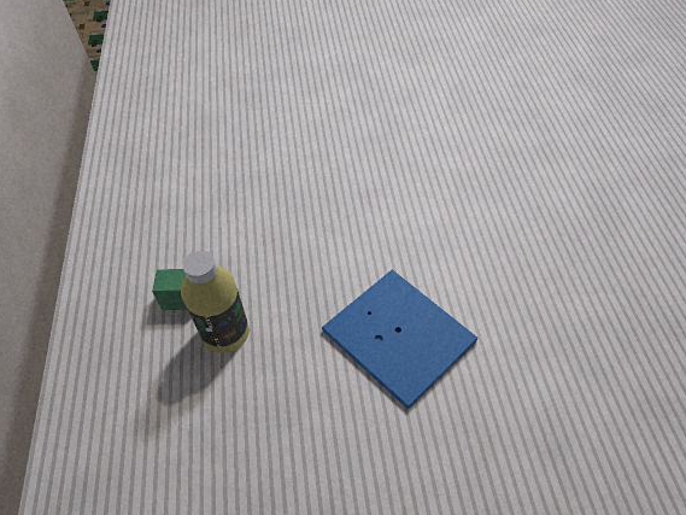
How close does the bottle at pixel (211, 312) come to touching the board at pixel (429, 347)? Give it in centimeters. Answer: 8
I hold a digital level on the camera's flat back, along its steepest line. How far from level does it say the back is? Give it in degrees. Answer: 37
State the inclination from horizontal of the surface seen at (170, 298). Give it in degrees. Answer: 90
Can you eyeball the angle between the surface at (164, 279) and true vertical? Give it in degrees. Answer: 90
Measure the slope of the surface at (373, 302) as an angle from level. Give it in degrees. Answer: 0
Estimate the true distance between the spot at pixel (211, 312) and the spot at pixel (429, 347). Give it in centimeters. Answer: 24
